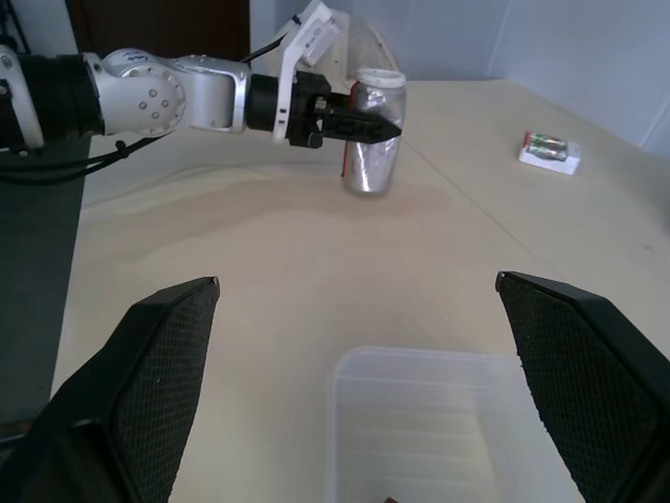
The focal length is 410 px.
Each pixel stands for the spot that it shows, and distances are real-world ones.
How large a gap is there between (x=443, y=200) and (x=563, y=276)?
14.8 cm

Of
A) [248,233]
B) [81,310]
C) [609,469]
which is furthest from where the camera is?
[248,233]

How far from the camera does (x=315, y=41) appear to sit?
0.333 meters

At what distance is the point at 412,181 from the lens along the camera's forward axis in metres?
0.493

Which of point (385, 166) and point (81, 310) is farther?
point (385, 166)

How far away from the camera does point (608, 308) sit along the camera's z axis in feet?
0.240

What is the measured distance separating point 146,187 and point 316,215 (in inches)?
7.06

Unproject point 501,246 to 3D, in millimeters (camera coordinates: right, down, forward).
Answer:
(174, -1, 411)

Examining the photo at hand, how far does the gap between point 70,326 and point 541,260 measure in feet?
1.341

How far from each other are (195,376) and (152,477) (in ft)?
0.074

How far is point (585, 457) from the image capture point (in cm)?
6.8

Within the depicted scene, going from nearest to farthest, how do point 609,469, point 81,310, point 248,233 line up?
point 609,469, point 81,310, point 248,233

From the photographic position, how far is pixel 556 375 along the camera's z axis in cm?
7.7

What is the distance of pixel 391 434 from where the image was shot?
9.59 inches

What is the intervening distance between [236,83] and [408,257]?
0.699 ft

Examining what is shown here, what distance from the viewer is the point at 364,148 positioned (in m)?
0.406

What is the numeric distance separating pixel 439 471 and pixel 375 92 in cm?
30.2

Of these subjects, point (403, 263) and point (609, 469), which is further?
point (403, 263)

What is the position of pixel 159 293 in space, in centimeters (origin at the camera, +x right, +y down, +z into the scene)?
(-3.4, 0.9, 8.3)

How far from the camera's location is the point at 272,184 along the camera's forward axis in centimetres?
45.1

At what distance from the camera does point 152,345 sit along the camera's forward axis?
0.066 meters

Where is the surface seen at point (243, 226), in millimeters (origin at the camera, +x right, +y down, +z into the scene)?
(-80, -20, 391)
